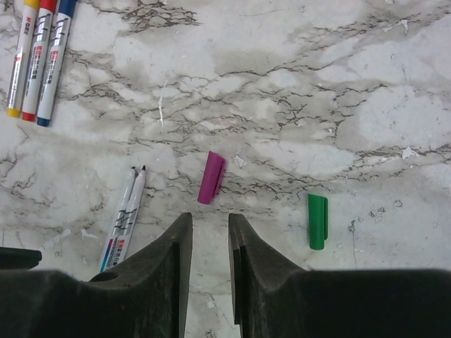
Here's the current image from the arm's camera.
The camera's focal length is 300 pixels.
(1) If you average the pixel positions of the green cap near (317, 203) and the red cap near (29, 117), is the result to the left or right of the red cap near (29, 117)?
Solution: right
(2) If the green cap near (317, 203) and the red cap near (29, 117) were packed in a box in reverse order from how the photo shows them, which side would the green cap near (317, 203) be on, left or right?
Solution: left
